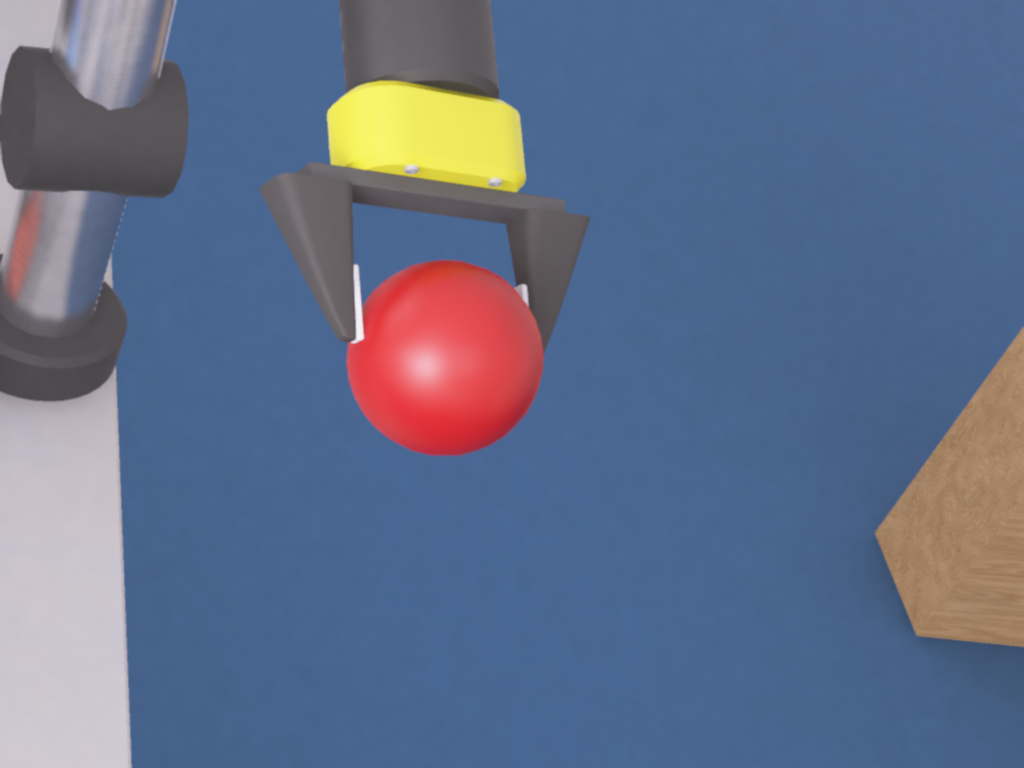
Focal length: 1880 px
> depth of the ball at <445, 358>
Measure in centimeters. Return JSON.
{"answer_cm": 61}
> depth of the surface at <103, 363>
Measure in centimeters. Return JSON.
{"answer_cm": 108}
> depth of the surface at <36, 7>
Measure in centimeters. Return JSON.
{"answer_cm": 136}
